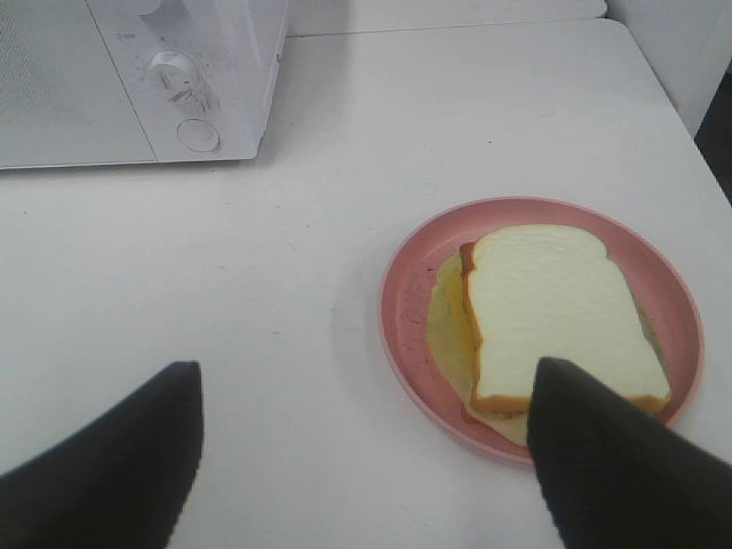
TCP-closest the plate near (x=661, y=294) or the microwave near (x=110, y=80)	plate
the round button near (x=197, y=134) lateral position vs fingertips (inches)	left: 5.5
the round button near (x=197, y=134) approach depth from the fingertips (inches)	16.1
